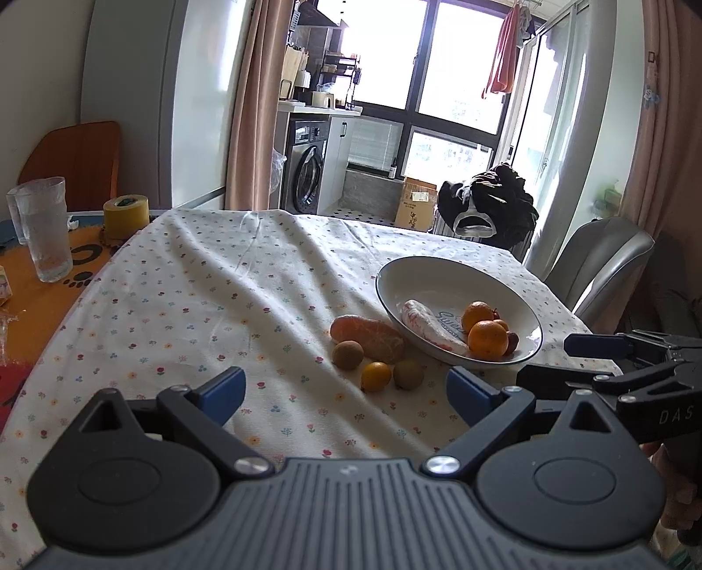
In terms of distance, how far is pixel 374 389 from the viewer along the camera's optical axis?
0.26 m

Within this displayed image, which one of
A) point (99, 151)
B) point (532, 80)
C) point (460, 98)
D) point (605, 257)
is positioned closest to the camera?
point (99, 151)

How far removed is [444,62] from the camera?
2168 mm

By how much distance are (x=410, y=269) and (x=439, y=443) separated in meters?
0.23

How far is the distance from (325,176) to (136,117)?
5.397ft

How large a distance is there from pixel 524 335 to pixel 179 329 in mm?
374

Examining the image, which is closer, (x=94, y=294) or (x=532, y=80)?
(x=94, y=294)

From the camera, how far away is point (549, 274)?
1230mm

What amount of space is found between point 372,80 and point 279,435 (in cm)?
301.8

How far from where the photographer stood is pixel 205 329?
0.29 meters

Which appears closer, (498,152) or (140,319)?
(140,319)

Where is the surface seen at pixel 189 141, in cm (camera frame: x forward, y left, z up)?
(87.4, 50.4, 48.2)

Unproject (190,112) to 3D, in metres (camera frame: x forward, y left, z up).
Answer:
(0.824, 0.490, 0.563)

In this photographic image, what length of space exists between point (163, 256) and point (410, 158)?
2736 mm

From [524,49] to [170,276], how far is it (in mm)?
2584

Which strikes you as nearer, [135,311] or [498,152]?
[135,311]

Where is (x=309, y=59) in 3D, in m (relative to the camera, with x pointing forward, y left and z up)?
(2.313, 0.326, 2.042)

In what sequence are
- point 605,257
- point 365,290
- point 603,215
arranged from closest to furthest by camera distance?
point 365,290
point 605,257
point 603,215

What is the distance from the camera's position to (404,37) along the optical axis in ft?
7.13

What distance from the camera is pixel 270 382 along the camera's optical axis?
0.850 ft

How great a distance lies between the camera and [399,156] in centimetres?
272.0

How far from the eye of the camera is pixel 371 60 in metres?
2.37

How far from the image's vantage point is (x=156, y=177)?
84.8 centimetres
